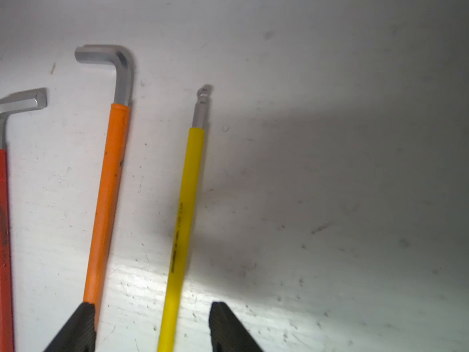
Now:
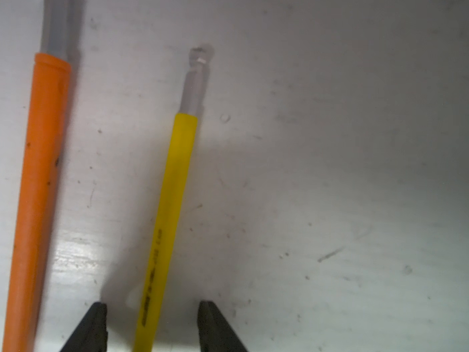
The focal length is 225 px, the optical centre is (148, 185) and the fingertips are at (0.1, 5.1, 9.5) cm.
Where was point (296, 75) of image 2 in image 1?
[274, 95]
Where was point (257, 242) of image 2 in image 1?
[257, 216]
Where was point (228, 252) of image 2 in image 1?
[235, 224]
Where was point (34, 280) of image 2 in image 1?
[106, 236]
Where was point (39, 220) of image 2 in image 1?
[110, 197]
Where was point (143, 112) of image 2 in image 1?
[171, 130]
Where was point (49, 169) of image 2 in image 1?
[116, 167]
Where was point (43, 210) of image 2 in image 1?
[113, 192]
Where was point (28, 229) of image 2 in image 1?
[104, 203]
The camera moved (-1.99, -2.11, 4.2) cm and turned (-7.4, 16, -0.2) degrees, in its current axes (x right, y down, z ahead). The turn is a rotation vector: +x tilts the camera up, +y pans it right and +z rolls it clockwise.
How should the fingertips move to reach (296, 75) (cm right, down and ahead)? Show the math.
Match in image 1: (274, 95)
Lens distortion: small
With the camera's turn undone = (274, 95) rotated by (7.4, -16, 0.2) degrees = (206, 72)
Disparity in x = 206 - 296 = -90 px
Pixels from centre = 206 - 148 = 58 px
Depth = (focal length * move right - pixels from centre * move ahead) / disparity = (225 * (-1.99) - 58 * 4.2) / (-90) = (-447.75 - 243.6) / (-90) = -691.35 / (-90) = 7.7 cm
Right of the camera ~ 5.1 cm
Down from the camera ~ -3.5 cm
Offset = (right, down, depth) - fingertips = (5.1, -3.5, 7.7) - (0.1, 5.1, 9.5) = (5.0, -8.6, -1.8) cm
Between the fingers? no
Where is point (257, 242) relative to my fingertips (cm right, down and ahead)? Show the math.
Match in image 1: (257, 216)
Lens distortion: small
With the camera's turn undone = (257, 216) rotated by (7.4, -16, 0.2) degrees = (186, 185)
Disparity in x = 186 - 257 = -71 px
Pixels from centre = 186 - 148 = 38 px
Depth = (focal length * move right - pixels from centre * move ahead) / disparity = (225 * (-1.99) - 38 * 4.2) / (-71) = (-447.75 - 159.6) / (-71) = -607.35 / (-71) = 8.6 cm
Right of the camera ~ 4.2 cm
Down from the camera ~ 2.0 cm
Offset = (right, down, depth) - fingertips = (4.2, 2.0, 8.6) - (0.1, 5.1, 9.5) = (4.1, -3.1, -0.9) cm
Between the fingers? no
